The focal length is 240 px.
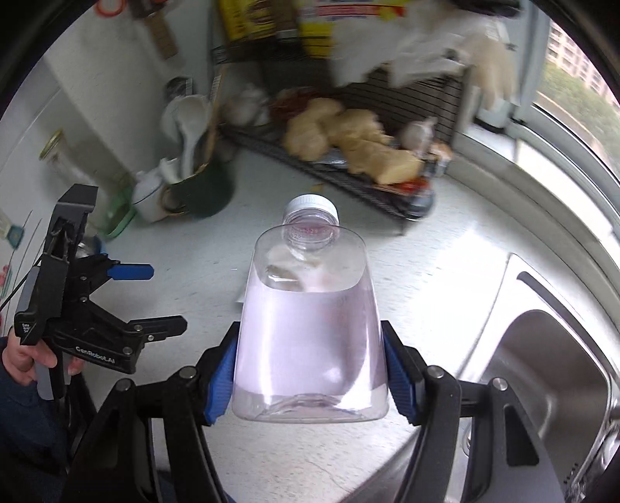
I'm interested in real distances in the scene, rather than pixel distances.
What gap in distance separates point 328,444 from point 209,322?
0.20 m

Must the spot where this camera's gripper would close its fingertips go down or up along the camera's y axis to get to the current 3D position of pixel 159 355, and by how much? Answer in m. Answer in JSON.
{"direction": "down", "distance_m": 0.084}

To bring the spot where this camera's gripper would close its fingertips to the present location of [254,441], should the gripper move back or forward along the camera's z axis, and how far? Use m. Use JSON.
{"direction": "forward", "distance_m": 0.060}

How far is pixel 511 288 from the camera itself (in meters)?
0.23

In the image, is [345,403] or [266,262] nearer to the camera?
[345,403]

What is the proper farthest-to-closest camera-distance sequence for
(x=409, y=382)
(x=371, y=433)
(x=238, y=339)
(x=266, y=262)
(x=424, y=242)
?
(x=424, y=242) → (x=371, y=433) → (x=266, y=262) → (x=238, y=339) → (x=409, y=382)

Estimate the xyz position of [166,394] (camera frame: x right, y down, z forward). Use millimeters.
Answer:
(-50, 45, 61)

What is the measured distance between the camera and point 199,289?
0.30 meters

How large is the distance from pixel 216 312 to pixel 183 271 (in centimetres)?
9.3

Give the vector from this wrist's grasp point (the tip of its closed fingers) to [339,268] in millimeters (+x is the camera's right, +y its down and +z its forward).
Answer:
(14, -34, 4)

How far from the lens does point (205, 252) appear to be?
1.063ft

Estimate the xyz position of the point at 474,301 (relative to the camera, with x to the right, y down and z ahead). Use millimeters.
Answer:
(197, 47, 236)

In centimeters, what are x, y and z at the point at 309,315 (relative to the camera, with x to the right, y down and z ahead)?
(-0.2, 2.6, 11.6)

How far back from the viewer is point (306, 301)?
0.12 metres

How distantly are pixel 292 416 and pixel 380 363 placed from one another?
4.7 centimetres

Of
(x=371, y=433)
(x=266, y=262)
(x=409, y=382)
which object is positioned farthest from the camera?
(x=371, y=433)

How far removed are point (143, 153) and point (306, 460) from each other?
18.51 inches

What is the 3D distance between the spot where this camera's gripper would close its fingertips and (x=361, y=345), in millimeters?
32

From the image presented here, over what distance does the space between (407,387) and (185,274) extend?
32.3 centimetres

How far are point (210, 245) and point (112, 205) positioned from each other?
0.744 feet

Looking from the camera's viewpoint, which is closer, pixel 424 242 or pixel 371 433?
pixel 371 433

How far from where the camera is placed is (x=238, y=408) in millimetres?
86

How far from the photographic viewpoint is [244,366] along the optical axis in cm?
9.6

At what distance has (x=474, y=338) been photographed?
21.7 centimetres

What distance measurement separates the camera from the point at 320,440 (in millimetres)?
183

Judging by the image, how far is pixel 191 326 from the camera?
269 mm
